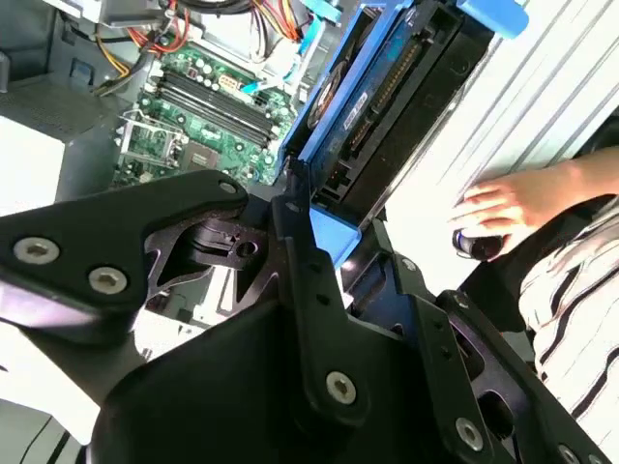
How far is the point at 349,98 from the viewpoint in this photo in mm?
138

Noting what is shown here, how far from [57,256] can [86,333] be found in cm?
1.4

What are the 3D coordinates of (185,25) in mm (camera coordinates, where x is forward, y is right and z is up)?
(403, -131, 217)

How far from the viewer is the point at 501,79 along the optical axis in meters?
0.455

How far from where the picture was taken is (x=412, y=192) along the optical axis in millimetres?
530

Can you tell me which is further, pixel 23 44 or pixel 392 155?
pixel 23 44

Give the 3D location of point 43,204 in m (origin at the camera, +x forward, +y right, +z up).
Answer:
(0.356, -0.249, 0.024)

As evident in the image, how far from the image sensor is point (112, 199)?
83 millimetres

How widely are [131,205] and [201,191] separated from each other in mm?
20

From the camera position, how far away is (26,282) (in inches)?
2.31

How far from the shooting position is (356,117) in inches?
5.15

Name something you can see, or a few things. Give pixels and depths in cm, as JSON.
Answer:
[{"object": "sleeve", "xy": [571, 291], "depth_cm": 60.7}]

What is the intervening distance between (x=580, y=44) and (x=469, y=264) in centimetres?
31.5

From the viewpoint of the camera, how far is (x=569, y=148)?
1.628 ft

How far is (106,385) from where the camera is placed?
6.1 cm

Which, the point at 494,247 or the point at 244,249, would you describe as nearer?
the point at 244,249

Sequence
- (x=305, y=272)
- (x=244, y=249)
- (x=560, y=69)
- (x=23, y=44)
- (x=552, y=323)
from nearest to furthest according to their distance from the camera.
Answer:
(x=305, y=272)
(x=244, y=249)
(x=23, y=44)
(x=560, y=69)
(x=552, y=323)
